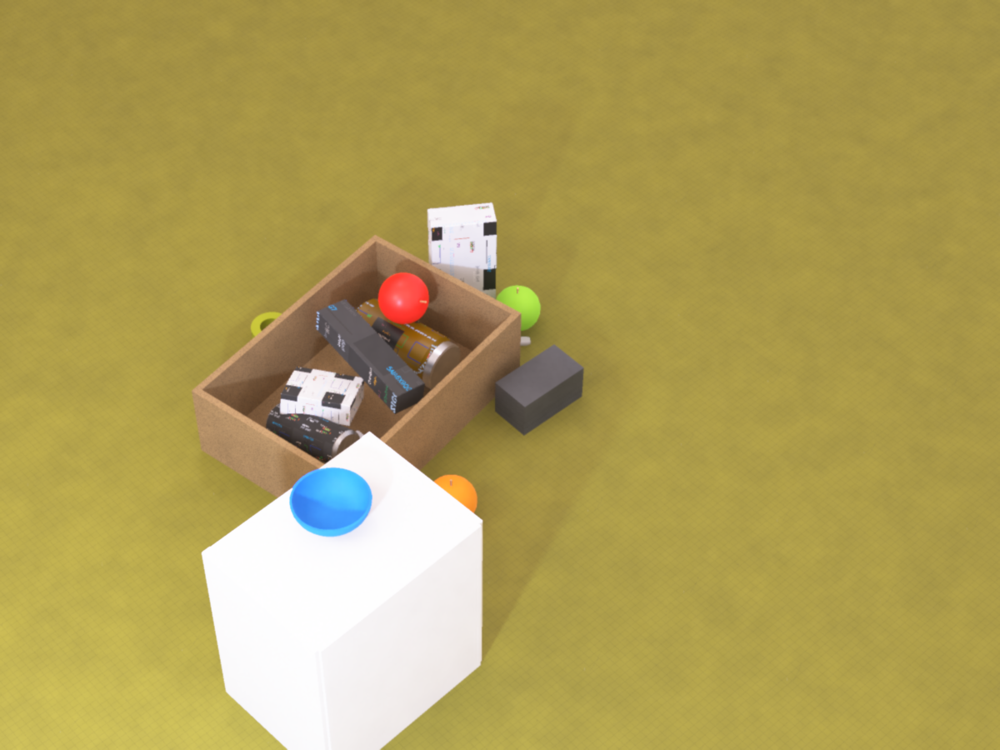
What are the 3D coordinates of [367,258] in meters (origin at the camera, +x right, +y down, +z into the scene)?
(-0.190, -0.166, 2.640)

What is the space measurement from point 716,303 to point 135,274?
34.02 inches

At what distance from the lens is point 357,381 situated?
2487mm

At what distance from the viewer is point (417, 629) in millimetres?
2112

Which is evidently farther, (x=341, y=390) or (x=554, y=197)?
(x=554, y=197)

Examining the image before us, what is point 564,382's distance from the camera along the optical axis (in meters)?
2.542

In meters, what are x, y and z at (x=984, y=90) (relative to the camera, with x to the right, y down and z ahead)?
(0.807, -0.474, 3.079)

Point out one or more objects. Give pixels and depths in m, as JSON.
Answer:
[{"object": "box", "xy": [370, 356], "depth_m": 2.474}, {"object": "can", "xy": [311, 433], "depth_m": 2.425}]

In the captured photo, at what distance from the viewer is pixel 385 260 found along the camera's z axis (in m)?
2.652

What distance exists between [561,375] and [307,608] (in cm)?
66.4

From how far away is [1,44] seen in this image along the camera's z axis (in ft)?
10.284

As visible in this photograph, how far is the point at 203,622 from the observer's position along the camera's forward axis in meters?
2.331

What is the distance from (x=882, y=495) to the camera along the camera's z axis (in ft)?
8.149

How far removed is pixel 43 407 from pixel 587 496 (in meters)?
0.768

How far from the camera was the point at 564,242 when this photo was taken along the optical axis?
2.816 metres

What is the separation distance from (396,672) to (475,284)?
717mm

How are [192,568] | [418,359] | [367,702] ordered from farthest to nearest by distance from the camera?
[418,359] > [192,568] > [367,702]

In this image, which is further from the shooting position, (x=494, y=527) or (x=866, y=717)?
(x=494, y=527)
